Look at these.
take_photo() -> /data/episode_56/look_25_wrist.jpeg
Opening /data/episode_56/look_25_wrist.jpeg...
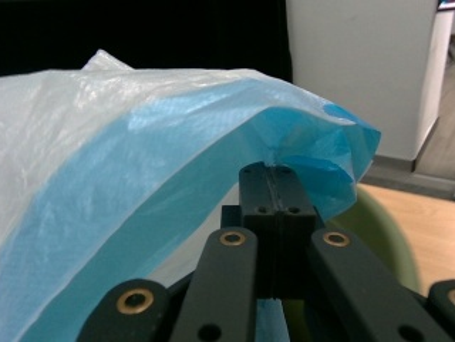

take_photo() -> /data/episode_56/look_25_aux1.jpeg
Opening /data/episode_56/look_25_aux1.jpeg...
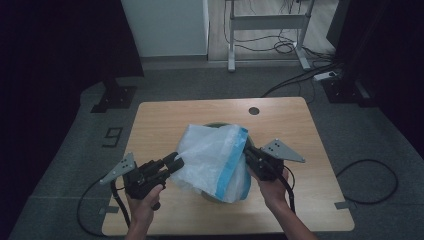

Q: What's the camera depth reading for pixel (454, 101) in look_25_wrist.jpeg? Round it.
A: 254 cm.
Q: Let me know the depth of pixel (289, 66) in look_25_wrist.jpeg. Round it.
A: 176 cm.
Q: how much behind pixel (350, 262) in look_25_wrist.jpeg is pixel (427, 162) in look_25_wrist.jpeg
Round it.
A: 171 cm.
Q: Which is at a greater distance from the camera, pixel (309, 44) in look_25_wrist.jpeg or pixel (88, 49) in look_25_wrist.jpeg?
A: Pixel (309, 44) in look_25_wrist.jpeg.
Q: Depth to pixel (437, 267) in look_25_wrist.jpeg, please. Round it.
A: 36 cm.
